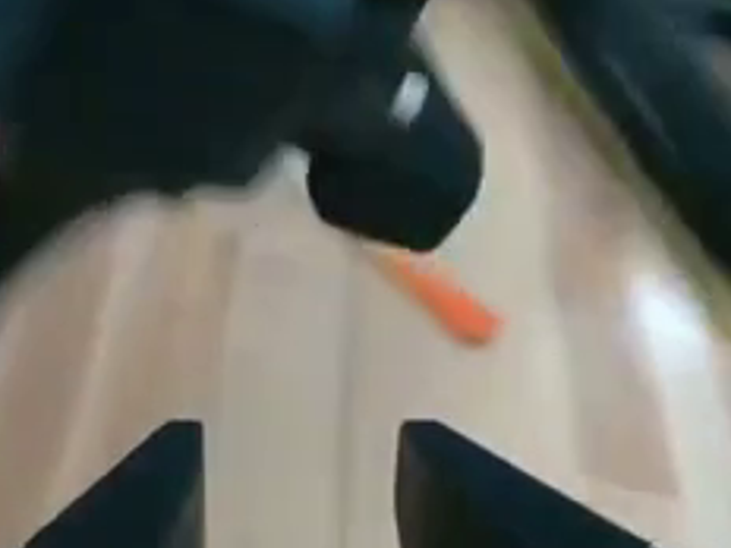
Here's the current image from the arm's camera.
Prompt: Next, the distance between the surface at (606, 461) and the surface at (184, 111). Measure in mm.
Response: Approx. 291 mm.

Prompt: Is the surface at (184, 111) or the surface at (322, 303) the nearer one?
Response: The surface at (184, 111).

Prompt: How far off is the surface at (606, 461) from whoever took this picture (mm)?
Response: Approx. 393 mm.

